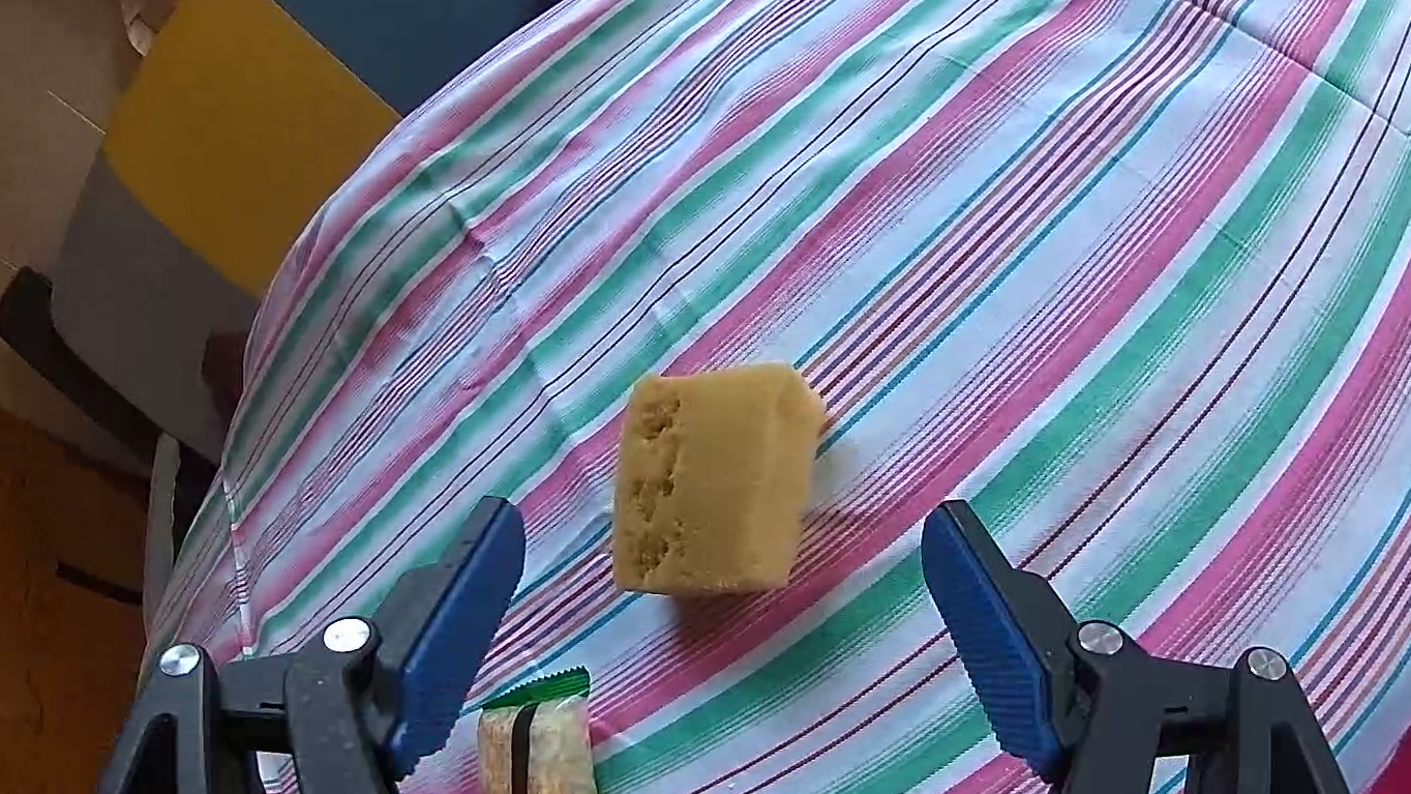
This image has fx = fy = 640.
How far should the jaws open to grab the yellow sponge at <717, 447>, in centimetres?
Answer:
around 6.0 centimetres
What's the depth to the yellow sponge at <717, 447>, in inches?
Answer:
around 7.1 inches
